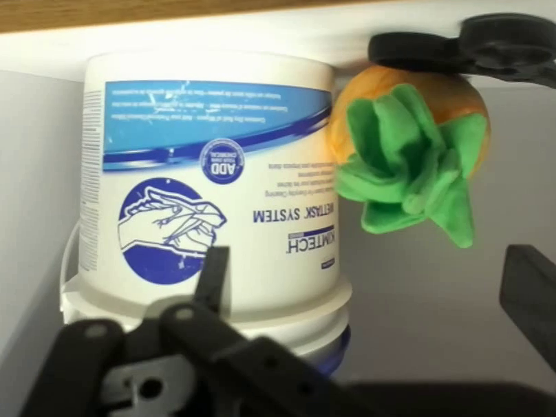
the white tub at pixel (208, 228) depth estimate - 0.260 m
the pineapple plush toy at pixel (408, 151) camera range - 0.199 m
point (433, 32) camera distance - 0.206 m
